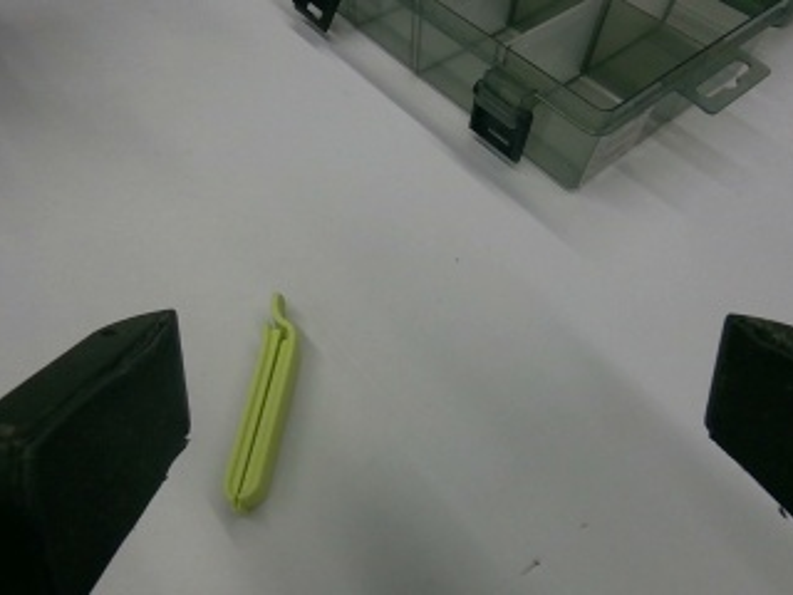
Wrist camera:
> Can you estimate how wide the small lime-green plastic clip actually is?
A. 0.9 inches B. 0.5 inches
B.
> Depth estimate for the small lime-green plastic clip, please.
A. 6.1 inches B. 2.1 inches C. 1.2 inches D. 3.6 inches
A.
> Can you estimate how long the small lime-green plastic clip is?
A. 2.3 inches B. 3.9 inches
A.
